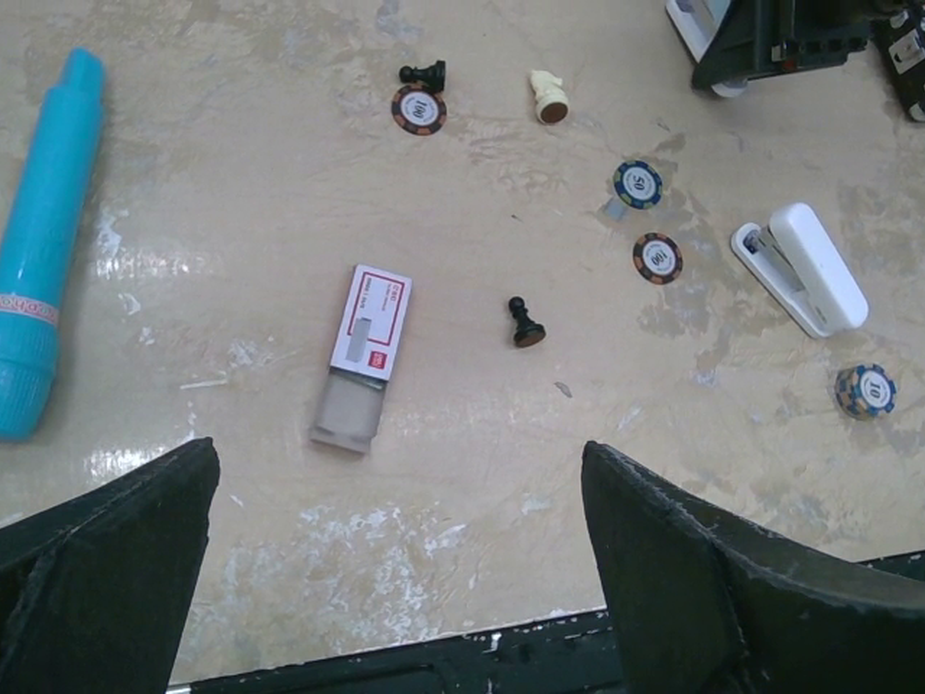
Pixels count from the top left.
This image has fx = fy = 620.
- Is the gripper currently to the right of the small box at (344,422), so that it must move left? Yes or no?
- Yes.
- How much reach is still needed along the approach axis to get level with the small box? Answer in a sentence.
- Measured along the approach axis, the fingertips are short of the small box by 13.7 cm.
